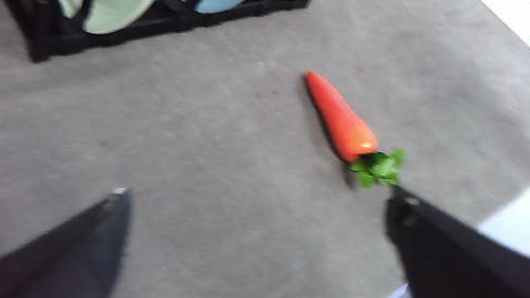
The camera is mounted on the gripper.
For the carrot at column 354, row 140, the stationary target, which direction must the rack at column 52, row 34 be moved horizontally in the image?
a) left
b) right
b
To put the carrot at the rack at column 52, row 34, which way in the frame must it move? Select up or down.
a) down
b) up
b
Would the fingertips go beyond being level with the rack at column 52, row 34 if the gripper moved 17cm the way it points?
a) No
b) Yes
a
